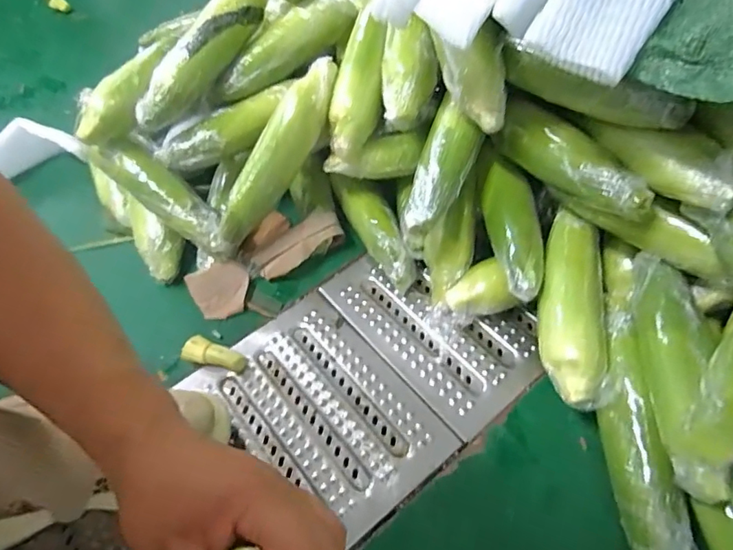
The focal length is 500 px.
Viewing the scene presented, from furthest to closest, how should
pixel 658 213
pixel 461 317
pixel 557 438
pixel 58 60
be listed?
pixel 58 60 → pixel 461 317 → pixel 557 438 → pixel 658 213

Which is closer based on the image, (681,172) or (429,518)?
(681,172)

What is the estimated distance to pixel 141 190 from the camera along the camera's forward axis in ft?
1.921

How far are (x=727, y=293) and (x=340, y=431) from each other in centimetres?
37.3

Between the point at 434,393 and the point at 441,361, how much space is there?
0.118ft

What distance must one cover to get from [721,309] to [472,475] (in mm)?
269

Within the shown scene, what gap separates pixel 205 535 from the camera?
241 mm

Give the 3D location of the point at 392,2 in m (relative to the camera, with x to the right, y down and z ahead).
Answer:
(0.022, -0.222, 0.405)

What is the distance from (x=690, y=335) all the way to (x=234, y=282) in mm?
474

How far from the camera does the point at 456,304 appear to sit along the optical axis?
1.759 feet

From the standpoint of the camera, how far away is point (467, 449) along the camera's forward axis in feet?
1.571

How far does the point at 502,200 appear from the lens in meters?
0.543

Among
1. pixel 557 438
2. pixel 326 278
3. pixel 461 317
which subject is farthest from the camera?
pixel 326 278

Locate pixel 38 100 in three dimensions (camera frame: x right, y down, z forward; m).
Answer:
(-0.592, -0.314, 0.898)

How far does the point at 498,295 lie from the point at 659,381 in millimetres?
181

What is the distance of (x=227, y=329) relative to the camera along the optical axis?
0.590 m

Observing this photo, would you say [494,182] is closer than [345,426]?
No

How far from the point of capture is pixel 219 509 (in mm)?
245

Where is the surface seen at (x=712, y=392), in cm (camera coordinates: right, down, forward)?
(23.6, 8.1, 34.0)

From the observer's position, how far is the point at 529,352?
0.528 m

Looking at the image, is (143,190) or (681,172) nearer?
(681,172)

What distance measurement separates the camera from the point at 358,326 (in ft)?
1.865

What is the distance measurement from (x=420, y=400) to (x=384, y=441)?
0.183 ft
